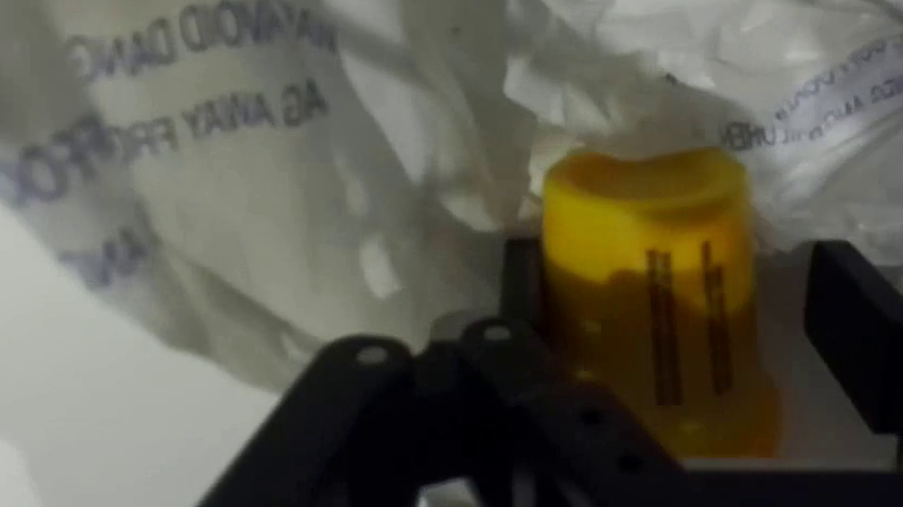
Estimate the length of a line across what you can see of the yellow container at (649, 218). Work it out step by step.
Physical size ≈ 3.5 cm
Opposite edges: (547, 310), (752, 300)
Apparent size = √((752 − 547)² + (310 − 300)²) = 205 px
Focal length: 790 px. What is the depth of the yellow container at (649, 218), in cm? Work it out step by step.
Depth = focal length × physical size / apparent size = 790 × 3.5 / 205 = 13.5 cm
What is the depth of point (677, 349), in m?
0.132
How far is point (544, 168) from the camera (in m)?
0.149
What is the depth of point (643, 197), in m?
0.131
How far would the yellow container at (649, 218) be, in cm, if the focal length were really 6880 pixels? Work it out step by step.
Depth = focal length × physical size / apparent size = 6880 × 3.5 / 205 = 117.5 cm
